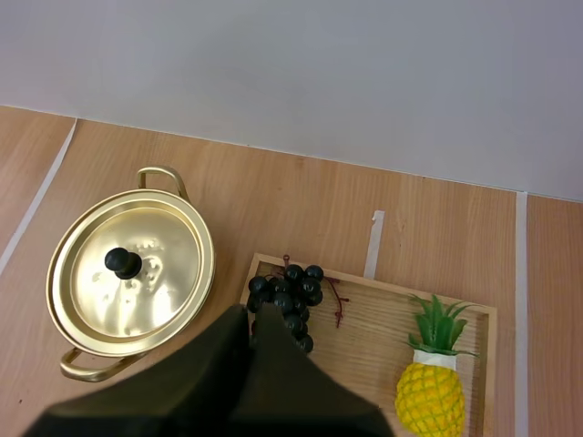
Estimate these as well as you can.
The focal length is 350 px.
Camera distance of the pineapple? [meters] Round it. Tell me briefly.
Roughly 0.29m.

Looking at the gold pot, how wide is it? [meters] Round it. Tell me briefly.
Somewhere near 0.17m.

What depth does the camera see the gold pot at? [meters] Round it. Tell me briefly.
Somewhere near 0.34m.

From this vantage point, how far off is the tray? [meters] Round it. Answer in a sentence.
I'd say 0.37m.

